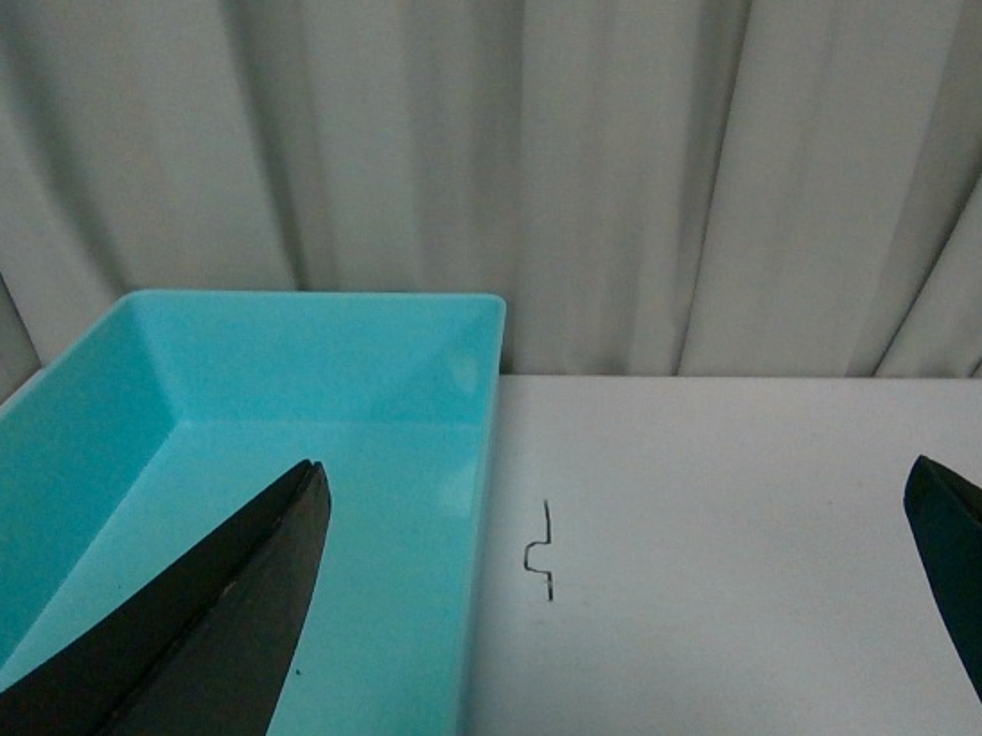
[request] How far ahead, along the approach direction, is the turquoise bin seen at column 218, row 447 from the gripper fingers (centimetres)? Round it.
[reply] Approx. 29 cm.
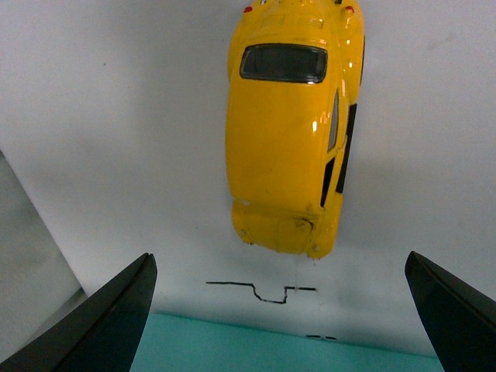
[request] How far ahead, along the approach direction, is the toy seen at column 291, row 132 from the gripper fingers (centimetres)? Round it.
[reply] Approx. 1 cm.
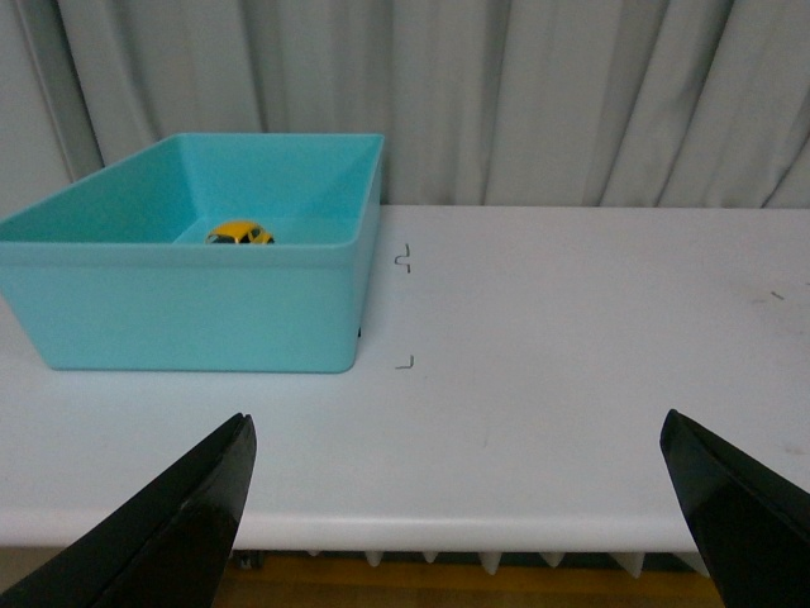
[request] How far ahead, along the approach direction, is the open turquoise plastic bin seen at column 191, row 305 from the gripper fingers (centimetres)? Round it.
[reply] Approx. 22 cm.
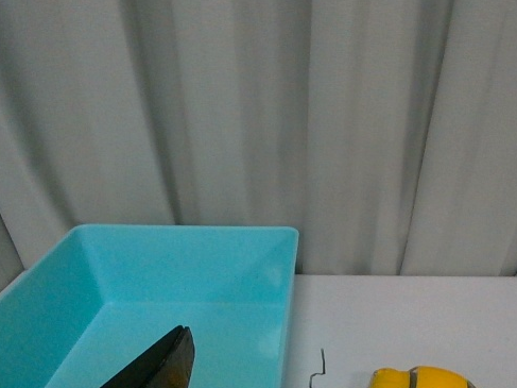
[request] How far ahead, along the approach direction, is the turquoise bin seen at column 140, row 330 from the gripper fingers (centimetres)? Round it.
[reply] Approx. 27 cm.
